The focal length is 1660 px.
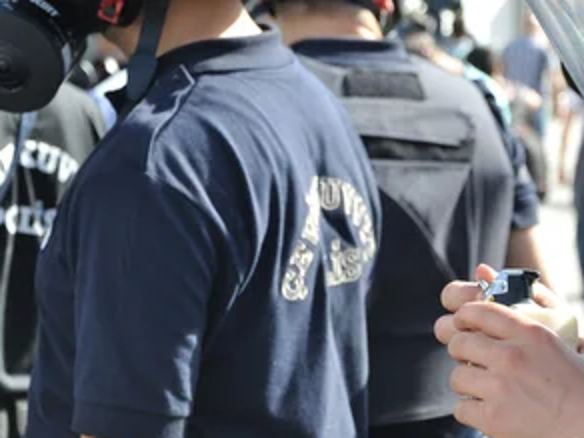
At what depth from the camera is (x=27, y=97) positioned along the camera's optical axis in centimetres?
288

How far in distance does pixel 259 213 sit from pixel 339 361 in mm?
370

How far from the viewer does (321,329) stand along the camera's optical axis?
8.73 ft

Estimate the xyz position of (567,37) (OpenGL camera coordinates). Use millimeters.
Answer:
(333, 221, -2006)

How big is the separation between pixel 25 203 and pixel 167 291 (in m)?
1.54

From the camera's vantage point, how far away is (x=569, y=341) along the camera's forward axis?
75.8 inches

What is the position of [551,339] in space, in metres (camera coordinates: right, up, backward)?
(0.28, -0.13, -1.77)

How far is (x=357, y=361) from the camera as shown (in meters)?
2.82

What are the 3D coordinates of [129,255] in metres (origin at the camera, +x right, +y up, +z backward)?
(-0.23, -0.05, -2.35)

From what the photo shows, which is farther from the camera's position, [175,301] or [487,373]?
[175,301]

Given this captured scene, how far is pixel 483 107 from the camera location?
4022 millimetres

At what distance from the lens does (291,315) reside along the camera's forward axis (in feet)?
8.47

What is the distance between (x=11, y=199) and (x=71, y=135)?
10.4 inches

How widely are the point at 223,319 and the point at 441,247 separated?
52.2 inches

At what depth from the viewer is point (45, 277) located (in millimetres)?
2531

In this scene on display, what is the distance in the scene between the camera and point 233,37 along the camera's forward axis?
2700 millimetres

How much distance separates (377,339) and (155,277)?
54.0 inches

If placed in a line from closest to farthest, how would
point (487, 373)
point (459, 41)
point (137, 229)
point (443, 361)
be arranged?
1. point (487, 373)
2. point (137, 229)
3. point (443, 361)
4. point (459, 41)

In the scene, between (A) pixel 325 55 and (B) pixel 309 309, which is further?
(A) pixel 325 55

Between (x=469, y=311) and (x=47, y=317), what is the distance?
0.91 meters

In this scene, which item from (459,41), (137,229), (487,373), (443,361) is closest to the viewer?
(487,373)

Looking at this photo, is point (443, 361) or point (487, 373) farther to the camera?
point (443, 361)

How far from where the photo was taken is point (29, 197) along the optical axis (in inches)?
151
